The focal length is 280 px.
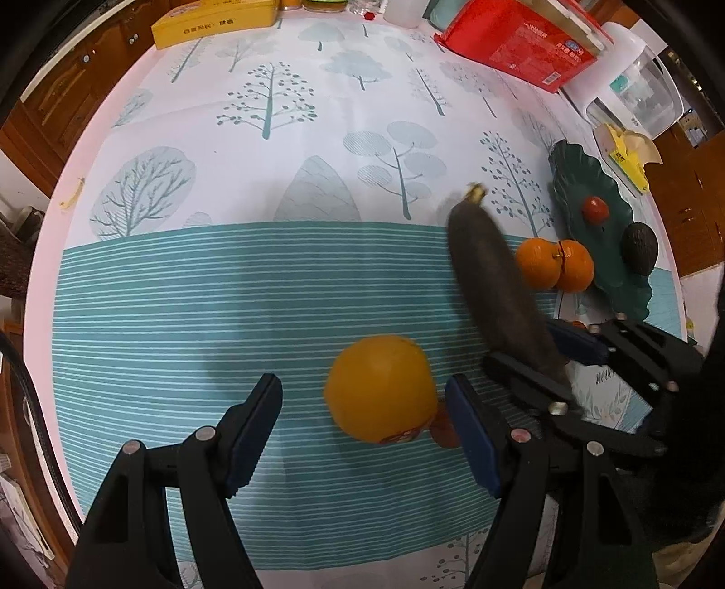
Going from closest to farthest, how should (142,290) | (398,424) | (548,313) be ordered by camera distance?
1. (398,424)
2. (142,290)
3. (548,313)

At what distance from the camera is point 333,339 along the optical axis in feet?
0.511

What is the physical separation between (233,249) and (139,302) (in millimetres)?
72

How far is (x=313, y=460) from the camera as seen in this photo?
140 mm

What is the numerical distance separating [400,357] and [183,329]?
122 millimetres

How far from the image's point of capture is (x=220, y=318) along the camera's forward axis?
0.145m

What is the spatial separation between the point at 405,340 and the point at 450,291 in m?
0.069

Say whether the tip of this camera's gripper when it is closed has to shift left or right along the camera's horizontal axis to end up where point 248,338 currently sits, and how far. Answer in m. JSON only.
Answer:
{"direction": "left", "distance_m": 0.062}

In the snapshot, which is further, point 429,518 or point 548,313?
point 548,313

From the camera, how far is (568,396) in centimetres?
9.4

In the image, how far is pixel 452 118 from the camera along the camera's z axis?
220 mm

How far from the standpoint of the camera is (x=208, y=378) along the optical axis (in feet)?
0.448

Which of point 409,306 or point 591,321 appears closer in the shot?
point 409,306

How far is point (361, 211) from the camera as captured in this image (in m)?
0.176

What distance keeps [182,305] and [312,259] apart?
0.084 m

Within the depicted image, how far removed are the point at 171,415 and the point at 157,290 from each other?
2.99 inches

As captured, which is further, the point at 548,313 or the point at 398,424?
the point at 548,313

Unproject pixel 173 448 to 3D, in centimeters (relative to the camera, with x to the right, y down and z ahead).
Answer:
(-6.1, 4.6, 6.7)

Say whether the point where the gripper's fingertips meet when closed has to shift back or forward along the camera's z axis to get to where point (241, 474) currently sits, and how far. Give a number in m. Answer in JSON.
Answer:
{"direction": "back", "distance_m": 0.062}

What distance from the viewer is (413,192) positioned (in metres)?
0.188

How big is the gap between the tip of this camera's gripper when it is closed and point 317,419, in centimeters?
3.9

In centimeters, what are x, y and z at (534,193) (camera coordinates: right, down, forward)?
(17.3, -11.4, 22.3)

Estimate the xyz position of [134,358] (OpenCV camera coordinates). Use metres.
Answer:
(-0.139, 0.031, 0.127)

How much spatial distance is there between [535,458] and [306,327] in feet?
0.420

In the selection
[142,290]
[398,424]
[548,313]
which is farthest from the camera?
[548,313]

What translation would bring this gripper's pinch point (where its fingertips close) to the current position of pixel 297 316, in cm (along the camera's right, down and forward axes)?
(-3.5, -2.9, 2.4)

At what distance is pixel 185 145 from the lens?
0.523 feet
